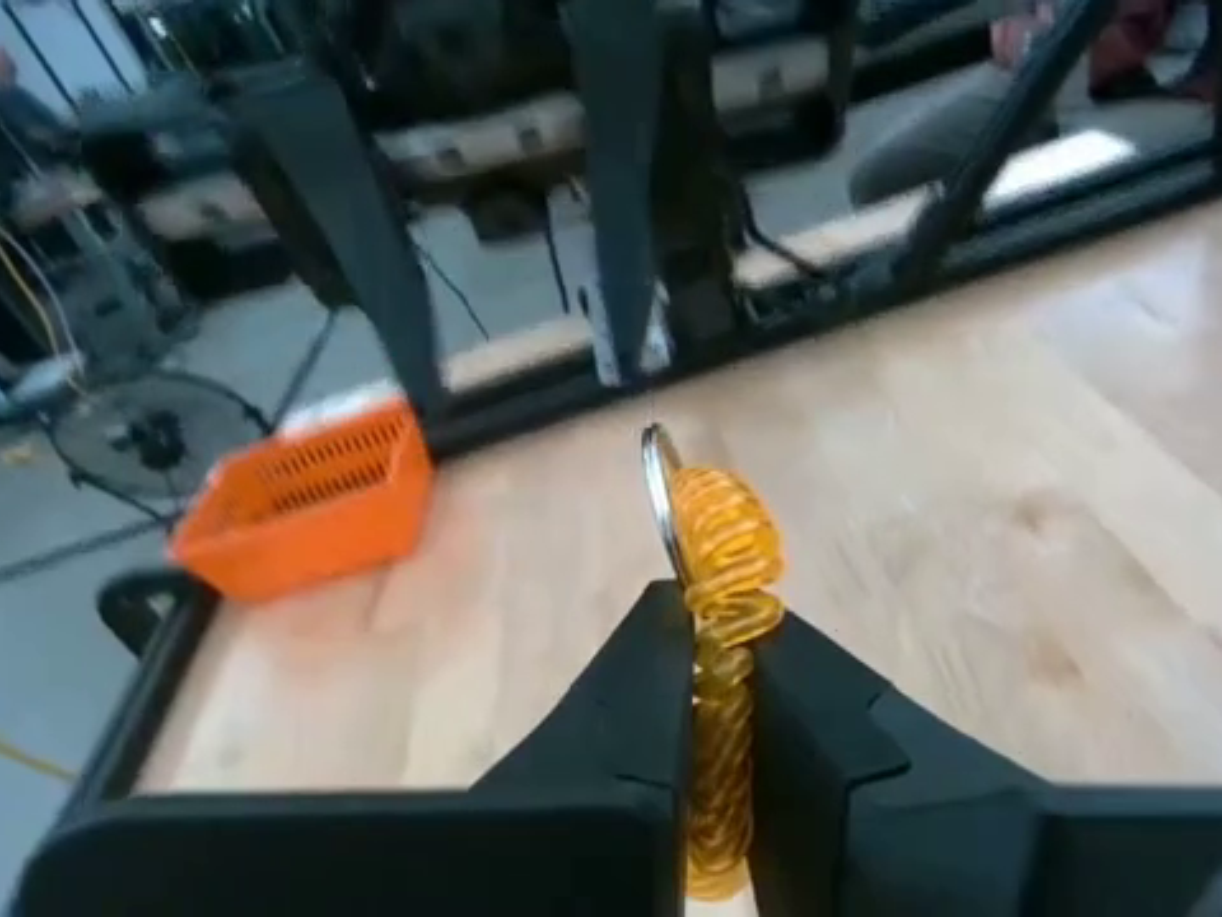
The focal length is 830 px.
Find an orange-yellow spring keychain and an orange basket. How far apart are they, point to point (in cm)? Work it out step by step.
Orange-yellow spring keychain: at (716, 523), depth ≈ 9.8 cm
Orange basket: at (342, 475), depth ≈ 58.4 cm
Difference across the image ≈ 20.7 cm
Depth difference = 58.4 − 9.8 = 48.6 cm
Total distance = √(difference across the image² + depth difference²) = √(20.7² + 48.6²) = 52.8 cm
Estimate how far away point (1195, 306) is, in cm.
45.0
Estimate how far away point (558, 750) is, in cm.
6.3
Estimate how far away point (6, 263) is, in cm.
370.7
